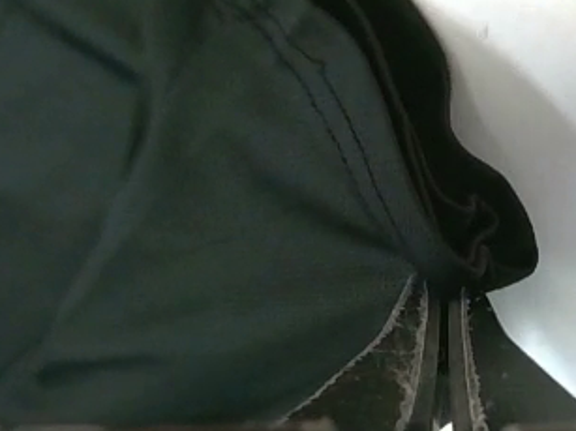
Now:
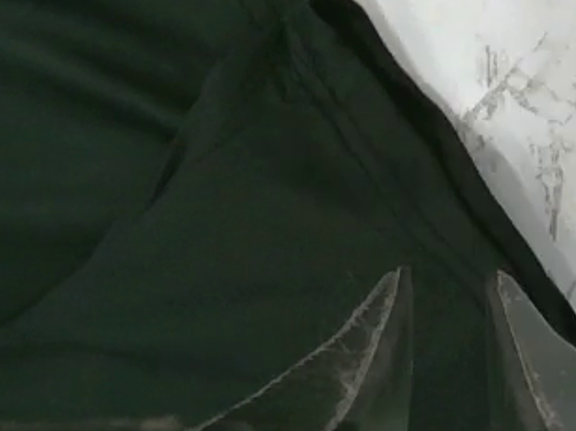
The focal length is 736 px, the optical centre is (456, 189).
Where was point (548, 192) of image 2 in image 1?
out of view
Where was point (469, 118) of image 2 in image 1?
out of view
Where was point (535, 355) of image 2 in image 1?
on the gripper
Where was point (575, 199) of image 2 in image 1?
out of view
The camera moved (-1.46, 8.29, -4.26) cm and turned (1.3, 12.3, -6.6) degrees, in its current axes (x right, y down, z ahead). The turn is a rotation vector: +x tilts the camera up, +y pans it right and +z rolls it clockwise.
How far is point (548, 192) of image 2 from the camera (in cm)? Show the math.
In image 1: out of view, so can't triangulate
Depth by eye ≈ 19.5 cm
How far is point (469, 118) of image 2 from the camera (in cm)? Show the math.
In image 1: out of view, so can't triangulate
Depth by eye ≈ 20.1 cm
